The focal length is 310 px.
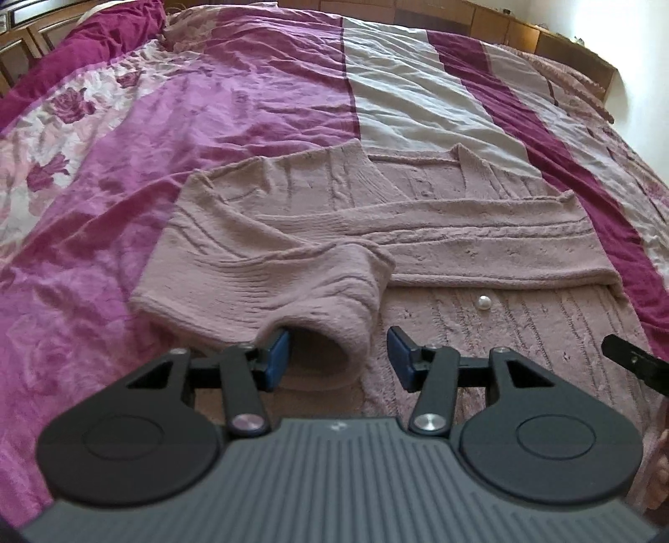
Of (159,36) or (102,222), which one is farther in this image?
(159,36)

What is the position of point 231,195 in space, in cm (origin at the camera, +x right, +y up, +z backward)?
(-11.6, 6.6, -31.5)

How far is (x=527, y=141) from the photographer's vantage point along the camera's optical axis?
19.67 inches

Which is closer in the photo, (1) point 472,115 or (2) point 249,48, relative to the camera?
(1) point 472,115

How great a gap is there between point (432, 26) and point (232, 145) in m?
2.32

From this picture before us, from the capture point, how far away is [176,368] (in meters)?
0.08

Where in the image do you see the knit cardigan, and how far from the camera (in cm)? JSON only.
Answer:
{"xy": [418, 234], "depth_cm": 28.8}

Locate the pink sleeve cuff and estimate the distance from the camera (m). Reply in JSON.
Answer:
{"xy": [335, 293], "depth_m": 0.177}

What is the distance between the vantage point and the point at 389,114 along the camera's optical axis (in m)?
0.48

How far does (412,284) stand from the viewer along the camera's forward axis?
0.25 metres

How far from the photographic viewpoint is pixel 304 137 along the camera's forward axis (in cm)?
41.5

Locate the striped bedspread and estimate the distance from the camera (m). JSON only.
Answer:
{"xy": [251, 105], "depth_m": 0.473}

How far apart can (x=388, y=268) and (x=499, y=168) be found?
291 mm

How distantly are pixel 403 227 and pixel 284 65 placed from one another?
553 mm

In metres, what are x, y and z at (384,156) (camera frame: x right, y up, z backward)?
(0.059, 0.130, -0.385)

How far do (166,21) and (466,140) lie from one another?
4.031 feet

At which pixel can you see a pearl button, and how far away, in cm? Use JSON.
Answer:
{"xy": [484, 302], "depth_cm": 24.3}

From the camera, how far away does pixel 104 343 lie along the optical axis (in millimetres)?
187

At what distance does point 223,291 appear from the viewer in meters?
0.22

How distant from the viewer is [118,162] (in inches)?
13.45

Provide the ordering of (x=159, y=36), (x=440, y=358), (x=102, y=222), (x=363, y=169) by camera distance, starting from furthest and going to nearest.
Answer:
1. (x=159, y=36)
2. (x=363, y=169)
3. (x=102, y=222)
4. (x=440, y=358)
